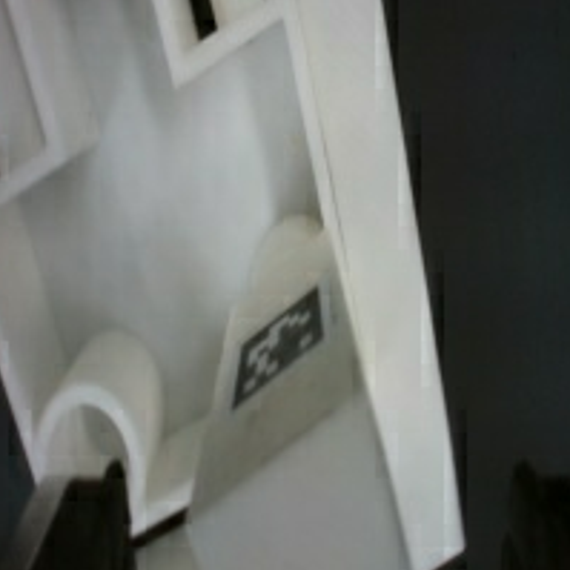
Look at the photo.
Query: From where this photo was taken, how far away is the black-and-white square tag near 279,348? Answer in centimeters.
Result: In this image, the depth of the black-and-white square tag near 279,348 is roughly 9.7 centimeters.
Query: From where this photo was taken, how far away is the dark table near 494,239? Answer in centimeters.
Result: In this image, the depth of the dark table near 494,239 is roughly 15.8 centimeters.
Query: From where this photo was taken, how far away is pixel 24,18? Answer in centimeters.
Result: In this image, the depth of pixel 24,18 is roughly 12.0 centimeters.
